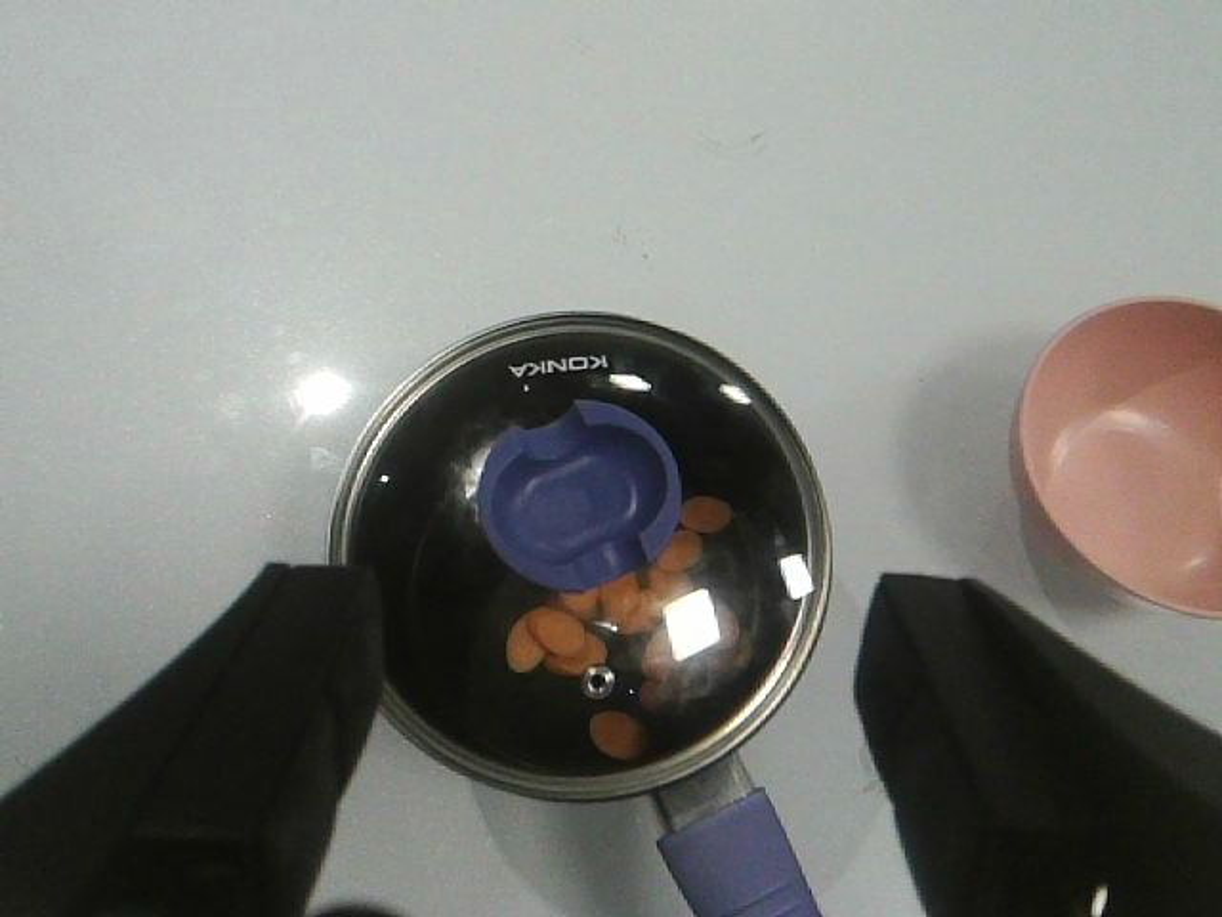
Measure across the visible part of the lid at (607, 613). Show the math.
Actual span ≈ 17.3 cm
Endpoints: (504, 325), (668, 782)
Span in pixels = √((668 − 504)² + (782 − 325)²) = 486 px
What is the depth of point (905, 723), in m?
0.093
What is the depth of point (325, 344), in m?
0.448
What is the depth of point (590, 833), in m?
0.370
